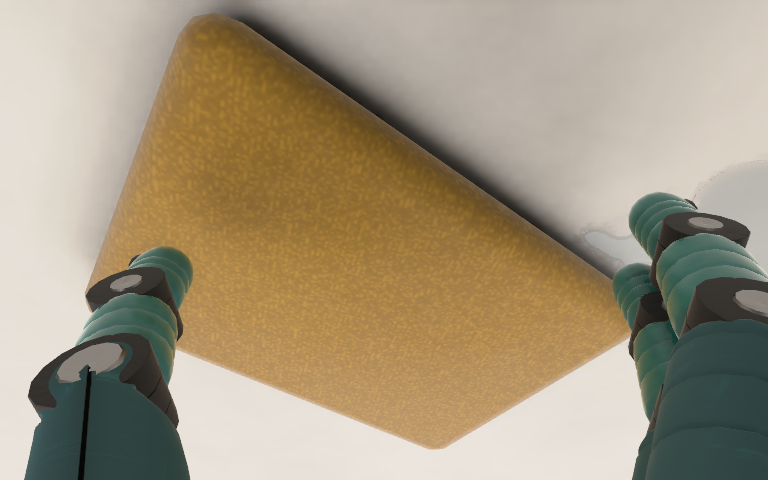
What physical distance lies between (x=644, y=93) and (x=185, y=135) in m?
0.173

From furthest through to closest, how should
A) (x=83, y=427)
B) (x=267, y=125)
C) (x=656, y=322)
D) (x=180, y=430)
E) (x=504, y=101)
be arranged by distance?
(x=180, y=430)
(x=504, y=101)
(x=267, y=125)
(x=656, y=322)
(x=83, y=427)

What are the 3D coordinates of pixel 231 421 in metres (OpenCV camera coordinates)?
(-0.117, 0.139, 0.316)

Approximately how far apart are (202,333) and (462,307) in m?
0.130

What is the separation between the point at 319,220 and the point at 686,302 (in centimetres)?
12.2

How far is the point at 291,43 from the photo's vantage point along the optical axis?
0.503 ft

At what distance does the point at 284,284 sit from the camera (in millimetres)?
186

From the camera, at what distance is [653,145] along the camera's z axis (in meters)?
0.173

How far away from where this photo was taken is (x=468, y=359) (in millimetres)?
214

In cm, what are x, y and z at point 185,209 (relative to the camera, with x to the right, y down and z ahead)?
(-7.9, -1.2, 16.3)

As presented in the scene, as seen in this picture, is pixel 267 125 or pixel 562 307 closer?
pixel 267 125

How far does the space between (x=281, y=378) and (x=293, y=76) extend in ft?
0.533

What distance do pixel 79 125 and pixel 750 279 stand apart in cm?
22.6

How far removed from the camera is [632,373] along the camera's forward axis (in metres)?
0.266

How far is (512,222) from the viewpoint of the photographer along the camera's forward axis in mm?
173

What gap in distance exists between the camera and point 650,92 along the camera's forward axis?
160mm

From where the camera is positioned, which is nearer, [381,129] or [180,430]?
[381,129]

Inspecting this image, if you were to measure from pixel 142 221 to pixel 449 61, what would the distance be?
0.450 ft

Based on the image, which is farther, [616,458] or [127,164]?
[616,458]

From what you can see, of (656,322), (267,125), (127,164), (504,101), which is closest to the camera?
(656,322)

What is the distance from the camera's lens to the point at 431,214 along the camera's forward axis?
6.35 inches

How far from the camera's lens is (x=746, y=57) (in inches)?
5.96

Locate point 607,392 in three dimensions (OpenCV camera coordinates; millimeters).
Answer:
(151, 103, 279)
